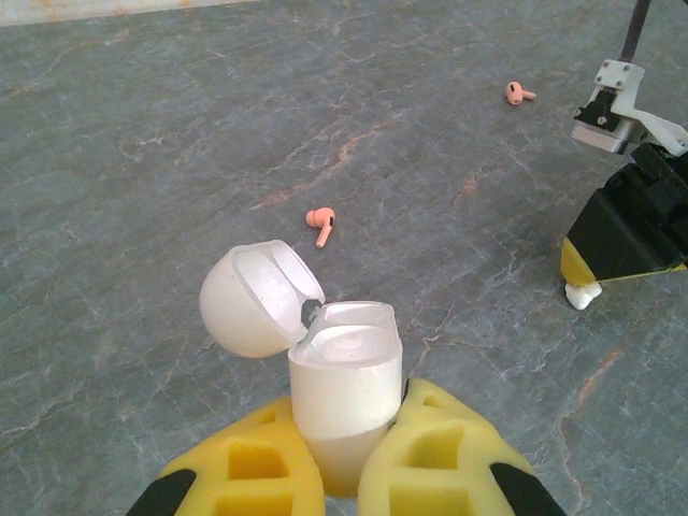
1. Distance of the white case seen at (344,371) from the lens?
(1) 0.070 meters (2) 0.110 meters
1
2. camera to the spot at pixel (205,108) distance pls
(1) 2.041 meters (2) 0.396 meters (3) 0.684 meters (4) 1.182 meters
2
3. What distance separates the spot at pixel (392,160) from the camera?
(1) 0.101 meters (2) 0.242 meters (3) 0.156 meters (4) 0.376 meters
4
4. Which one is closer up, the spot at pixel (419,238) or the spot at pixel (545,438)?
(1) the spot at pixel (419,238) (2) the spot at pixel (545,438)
2
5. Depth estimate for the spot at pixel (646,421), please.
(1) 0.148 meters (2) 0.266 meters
2
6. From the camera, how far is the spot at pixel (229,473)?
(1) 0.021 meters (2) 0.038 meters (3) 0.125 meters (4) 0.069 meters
4
